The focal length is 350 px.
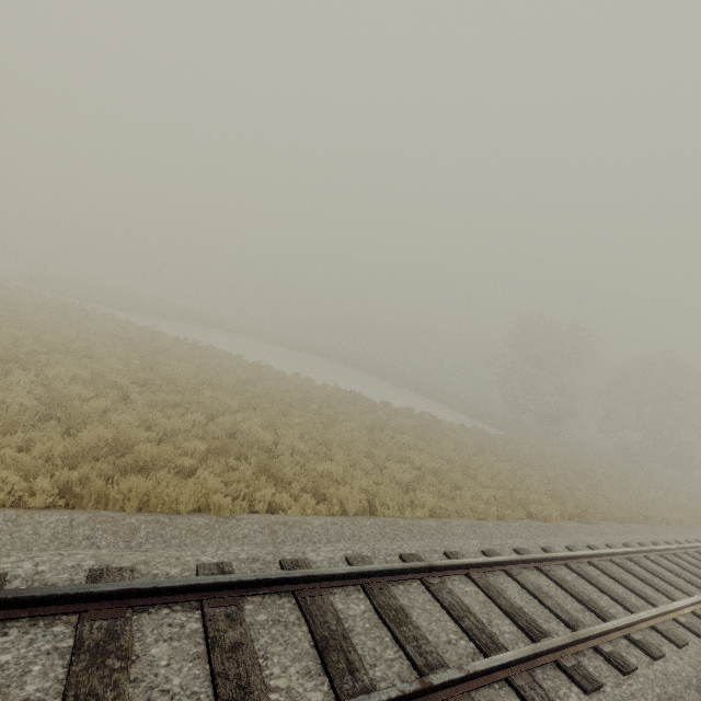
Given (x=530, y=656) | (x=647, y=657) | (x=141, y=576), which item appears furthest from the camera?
(x=647, y=657)

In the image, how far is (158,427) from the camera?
8484 mm

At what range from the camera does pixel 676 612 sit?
696cm

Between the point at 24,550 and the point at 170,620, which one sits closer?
the point at 170,620

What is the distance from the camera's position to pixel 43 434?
6234 millimetres

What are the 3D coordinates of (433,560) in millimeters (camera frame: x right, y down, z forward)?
(1443, 3661, 6117)

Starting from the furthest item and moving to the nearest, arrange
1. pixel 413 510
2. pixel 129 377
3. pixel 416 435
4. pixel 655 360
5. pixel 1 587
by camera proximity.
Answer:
pixel 655 360, pixel 416 435, pixel 129 377, pixel 413 510, pixel 1 587

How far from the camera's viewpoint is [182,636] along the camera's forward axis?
3352 mm

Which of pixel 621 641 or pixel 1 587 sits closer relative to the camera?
pixel 1 587

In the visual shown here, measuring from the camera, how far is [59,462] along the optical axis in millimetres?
5828

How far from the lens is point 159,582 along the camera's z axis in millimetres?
3586

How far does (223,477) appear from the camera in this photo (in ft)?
23.6

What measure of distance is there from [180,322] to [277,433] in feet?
94.6

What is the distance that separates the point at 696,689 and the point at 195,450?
9.61m

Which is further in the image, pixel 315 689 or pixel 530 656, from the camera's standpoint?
pixel 530 656

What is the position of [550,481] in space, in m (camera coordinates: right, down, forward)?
(9.53, 6.24, 16.72)

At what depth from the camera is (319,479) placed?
8.12 m

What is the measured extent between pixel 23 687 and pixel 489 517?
9.15 m
